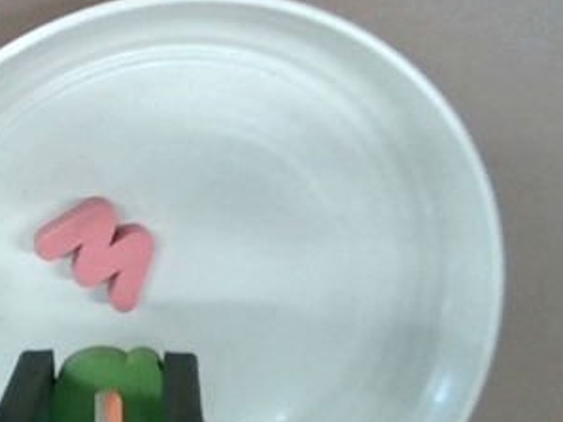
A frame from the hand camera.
At which pixel can you see the beige plate, and how far away, in inches? Answer: [308, 165], 9 in
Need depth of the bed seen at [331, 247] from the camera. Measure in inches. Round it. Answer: Bed not visible
Looking at this photo, what's the depth of the spot at pixel [170, 271] (inches)? Round it. Answer: Approximately 9 in
Estimate the camera's range to the spot at pixel [390, 398]. Measure in inches. Round it. Answer: Approximately 10 in
